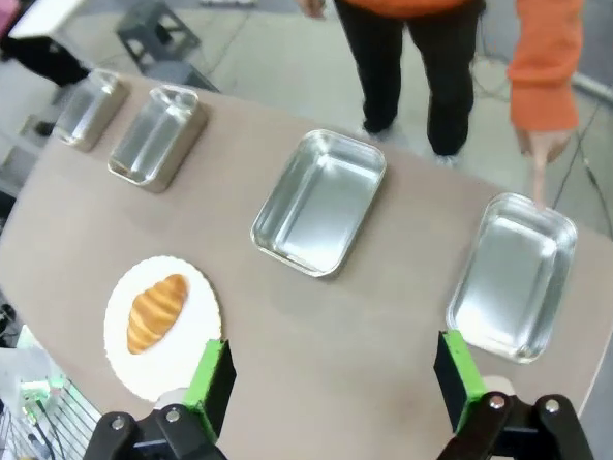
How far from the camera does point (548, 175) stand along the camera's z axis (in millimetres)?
1297

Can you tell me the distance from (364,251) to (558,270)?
0.259 metres

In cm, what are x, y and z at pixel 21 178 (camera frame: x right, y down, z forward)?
(-212.5, -40.1, 219.7)

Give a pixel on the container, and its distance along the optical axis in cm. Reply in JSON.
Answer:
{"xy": [516, 276], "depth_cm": 42.9}

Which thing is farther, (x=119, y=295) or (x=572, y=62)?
(x=119, y=295)

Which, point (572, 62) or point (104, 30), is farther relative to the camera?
point (104, 30)

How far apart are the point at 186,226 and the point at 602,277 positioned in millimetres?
623

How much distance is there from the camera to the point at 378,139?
5.048 ft

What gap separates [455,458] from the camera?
0.073 m

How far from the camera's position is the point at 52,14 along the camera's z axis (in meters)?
1.105

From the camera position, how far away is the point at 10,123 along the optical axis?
2.486m

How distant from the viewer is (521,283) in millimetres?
424

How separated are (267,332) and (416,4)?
63.6cm

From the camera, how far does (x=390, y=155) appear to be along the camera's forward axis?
0.525 m

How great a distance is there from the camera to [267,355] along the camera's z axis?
48.1 centimetres

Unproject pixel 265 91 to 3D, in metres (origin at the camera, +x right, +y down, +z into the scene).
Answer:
(-0.213, -0.710, 1.824)

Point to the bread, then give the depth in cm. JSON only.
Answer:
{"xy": [156, 311], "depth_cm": 50.1}

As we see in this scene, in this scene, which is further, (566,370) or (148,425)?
(566,370)

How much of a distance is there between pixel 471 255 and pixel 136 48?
2697 mm
